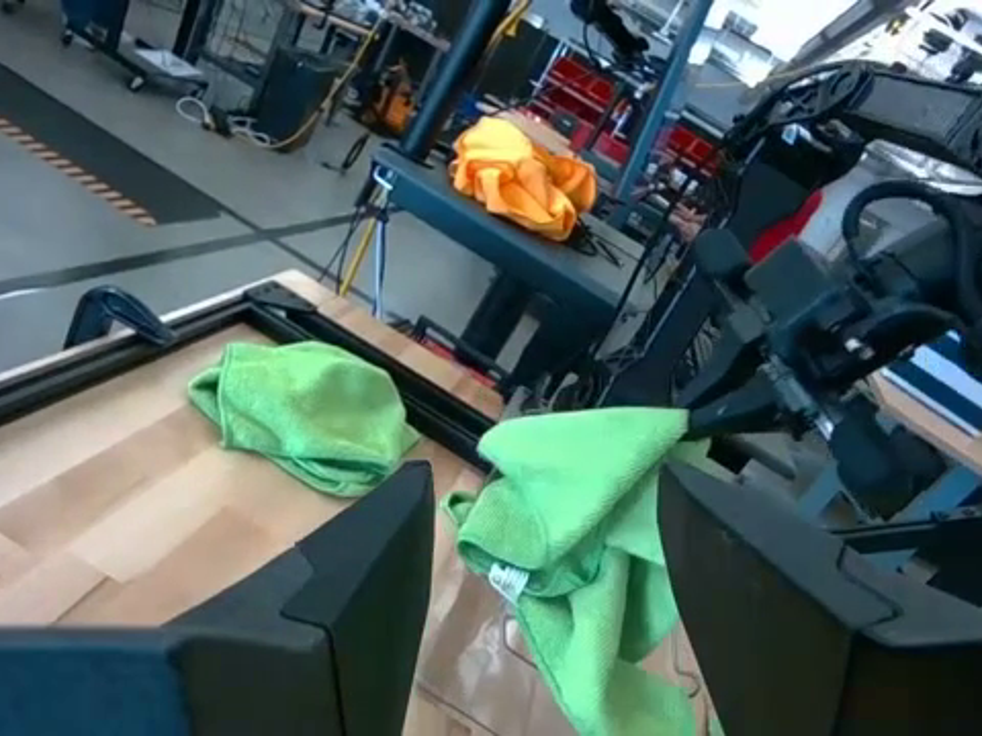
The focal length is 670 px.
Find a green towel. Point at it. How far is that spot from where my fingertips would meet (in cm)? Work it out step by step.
Where the fingertips would meet: at (550, 490), depth ≈ 11.0 cm
Green towel: at (303, 407), depth ≈ 54.3 cm
Ahead = object depth − fingertip depth = 54.3 − 11.0 = 43.3 cm
Right of the fingertips ≈ -16.1 cm
Down from the fingertips ≈ 0.8 cm
Total distance = √(ahead² + right² + down²) = √(43.3² + (-16.1)² + 0.8²) = 46.2 cm
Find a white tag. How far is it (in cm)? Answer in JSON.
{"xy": [508, 579], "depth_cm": 37.0}
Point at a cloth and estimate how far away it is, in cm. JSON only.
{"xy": [534, 185], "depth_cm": 99.6}
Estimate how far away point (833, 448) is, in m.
0.337
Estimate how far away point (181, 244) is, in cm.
263.2
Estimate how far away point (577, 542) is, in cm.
36.4
